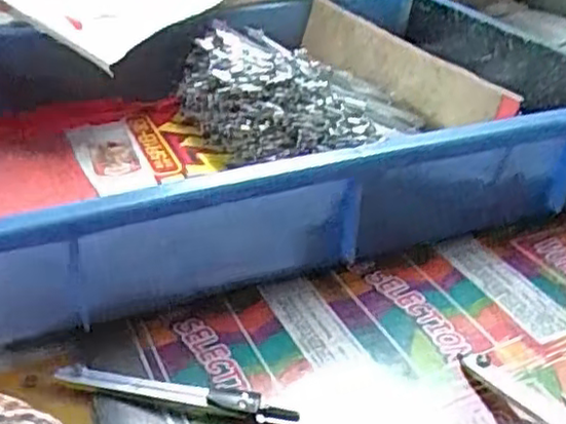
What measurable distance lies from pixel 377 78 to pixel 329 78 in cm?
10.1

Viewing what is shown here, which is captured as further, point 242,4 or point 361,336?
point 242,4

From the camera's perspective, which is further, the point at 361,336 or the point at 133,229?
the point at 361,336

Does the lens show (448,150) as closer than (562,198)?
Yes

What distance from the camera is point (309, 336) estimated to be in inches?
14.27

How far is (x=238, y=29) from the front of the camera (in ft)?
1.85

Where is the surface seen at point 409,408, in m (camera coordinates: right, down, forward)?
(0.057, 0.089, 0.321)

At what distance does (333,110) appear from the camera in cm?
41.1

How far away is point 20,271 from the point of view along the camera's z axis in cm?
31.6

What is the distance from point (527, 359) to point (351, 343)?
3.34 inches

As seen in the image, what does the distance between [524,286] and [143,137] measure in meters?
0.30

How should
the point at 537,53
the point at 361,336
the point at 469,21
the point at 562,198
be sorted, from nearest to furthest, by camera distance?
the point at 361,336 → the point at 562,198 → the point at 537,53 → the point at 469,21

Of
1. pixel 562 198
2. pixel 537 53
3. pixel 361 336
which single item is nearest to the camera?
pixel 361 336

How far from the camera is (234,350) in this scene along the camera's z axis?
349 mm

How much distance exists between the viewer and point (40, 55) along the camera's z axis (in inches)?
20.40

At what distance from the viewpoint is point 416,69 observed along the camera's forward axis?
1.573ft

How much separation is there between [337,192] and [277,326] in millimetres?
77

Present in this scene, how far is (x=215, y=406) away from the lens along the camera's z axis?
309 mm

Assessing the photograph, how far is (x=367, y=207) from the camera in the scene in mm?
390

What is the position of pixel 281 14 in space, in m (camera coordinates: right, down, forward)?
(-0.001, -0.161, 0.588)

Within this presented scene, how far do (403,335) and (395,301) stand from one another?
0.03m

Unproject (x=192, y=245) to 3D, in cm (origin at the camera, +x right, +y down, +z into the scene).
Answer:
(-4.6, 1.7, 35.4)
